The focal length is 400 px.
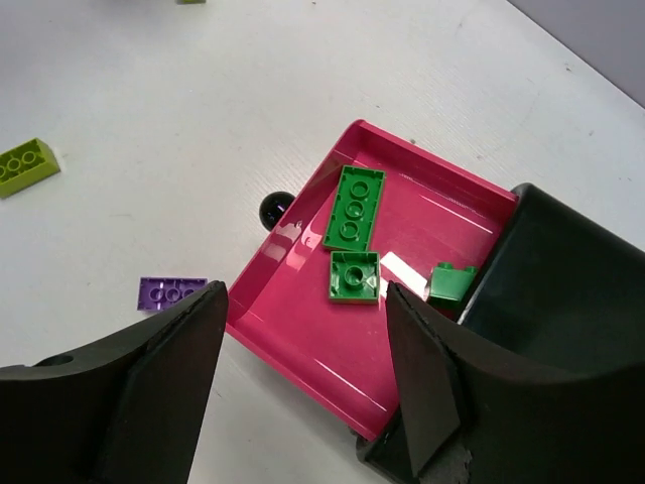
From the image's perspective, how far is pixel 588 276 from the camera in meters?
0.215

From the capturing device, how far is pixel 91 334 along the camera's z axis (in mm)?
384

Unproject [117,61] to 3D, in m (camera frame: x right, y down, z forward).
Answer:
(-0.235, -0.214, 0.447)

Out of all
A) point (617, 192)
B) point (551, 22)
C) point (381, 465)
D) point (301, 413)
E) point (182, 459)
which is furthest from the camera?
point (551, 22)

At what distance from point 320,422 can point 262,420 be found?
55mm

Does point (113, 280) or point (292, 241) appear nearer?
point (292, 241)

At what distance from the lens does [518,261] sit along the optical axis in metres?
0.217

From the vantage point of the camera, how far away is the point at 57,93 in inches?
17.23

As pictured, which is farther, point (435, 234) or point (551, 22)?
point (551, 22)

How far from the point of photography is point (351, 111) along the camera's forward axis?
0.436 m

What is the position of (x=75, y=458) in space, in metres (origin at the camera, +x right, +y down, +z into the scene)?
(-0.040, 0.034, 0.063)

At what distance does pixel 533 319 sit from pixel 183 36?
464mm

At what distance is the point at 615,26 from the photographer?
40.5 centimetres

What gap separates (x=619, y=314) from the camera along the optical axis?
210mm

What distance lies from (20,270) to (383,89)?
42.8 cm

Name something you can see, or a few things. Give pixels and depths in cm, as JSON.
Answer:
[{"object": "drawer", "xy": [292, 343], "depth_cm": 26.3}]

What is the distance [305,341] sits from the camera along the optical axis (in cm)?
26.3

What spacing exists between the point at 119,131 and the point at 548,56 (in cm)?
49.5
